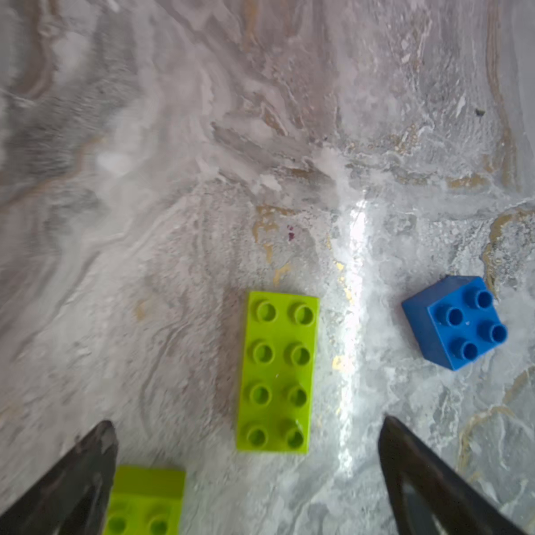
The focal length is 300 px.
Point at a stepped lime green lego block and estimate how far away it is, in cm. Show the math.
Pixel: (273, 413)
Edges: (242, 370), (312, 375)
Size in the image = √((312 − 242)² + (375 − 370)²) = 70 px
Actual size ≈ 3.1 cm
Distance = focal length × actual size / size in the image = 300 × 3.1 / 70 = 13.3 cm
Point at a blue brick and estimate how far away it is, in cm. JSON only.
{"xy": [452, 316], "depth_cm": 13.9}
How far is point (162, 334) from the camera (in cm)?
14.5
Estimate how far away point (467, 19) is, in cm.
16.9
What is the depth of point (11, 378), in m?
0.136
